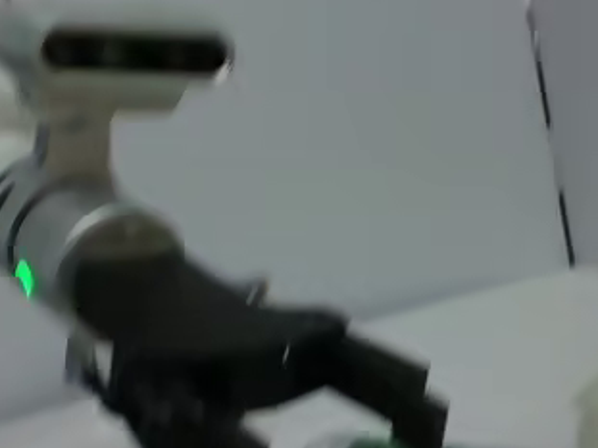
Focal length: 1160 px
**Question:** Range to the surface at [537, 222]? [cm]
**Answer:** Approximately 99.3 centimetres

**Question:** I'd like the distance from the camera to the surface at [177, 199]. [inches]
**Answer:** Approximately 36.4 inches

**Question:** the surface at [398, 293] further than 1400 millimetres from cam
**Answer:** No

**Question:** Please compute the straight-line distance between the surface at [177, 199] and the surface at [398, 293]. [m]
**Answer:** Approximately 0.204 metres

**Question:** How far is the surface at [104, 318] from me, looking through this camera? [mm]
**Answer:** Approximately 446 millimetres

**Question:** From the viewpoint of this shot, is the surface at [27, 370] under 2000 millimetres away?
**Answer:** Yes

